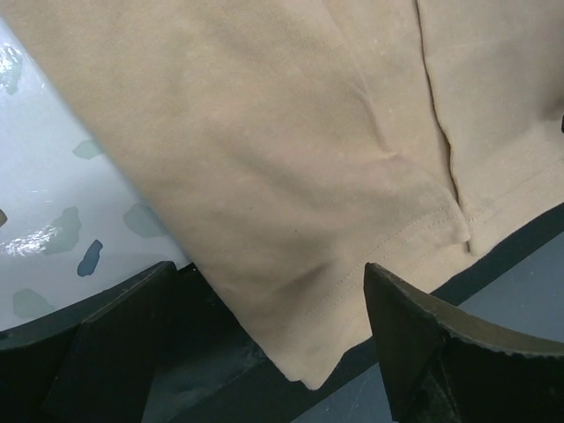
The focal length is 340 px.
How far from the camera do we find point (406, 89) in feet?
0.564

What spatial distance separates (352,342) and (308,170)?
9.5 centimetres

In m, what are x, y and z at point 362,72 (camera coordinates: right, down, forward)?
(0.035, -0.067, 0.161)

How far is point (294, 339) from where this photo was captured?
17.1 centimetres

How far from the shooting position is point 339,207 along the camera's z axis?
166 millimetres

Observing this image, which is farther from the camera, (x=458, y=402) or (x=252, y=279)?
(x=252, y=279)

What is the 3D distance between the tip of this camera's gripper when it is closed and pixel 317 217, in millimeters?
35

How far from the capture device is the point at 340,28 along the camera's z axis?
15.1cm

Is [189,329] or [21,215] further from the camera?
[189,329]

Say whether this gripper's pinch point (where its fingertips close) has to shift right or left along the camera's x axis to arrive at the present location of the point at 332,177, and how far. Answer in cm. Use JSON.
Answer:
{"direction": "right", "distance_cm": 3.0}

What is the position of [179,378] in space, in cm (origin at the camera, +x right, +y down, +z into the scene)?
(-5.1, 7.8, 16.1)

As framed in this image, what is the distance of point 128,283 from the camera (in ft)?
0.375

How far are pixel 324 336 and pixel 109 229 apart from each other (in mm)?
114

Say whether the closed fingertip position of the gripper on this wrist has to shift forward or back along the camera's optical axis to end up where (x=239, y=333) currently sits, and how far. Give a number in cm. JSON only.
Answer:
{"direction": "forward", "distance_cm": 1.9}

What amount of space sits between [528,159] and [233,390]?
0.214m

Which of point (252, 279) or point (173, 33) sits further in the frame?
point (252, 279)

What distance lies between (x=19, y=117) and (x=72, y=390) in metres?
0.094

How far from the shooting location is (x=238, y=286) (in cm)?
15.7

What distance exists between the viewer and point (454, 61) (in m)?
0.178

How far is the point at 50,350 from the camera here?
0.069 m

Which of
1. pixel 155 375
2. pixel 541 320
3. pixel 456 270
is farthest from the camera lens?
pixel 541 320

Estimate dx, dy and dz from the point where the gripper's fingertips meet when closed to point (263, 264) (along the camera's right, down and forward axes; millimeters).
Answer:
(-3, -1, 10)

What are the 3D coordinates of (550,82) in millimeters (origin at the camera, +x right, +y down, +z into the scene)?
(157, -79, 203)

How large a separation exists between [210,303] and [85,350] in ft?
0.259

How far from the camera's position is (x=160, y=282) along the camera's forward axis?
13.0 cm

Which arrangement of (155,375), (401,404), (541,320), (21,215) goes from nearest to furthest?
(401,404) < (21,215) < (155,375) < (541,320)

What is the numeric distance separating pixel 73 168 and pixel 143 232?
0.115 feet
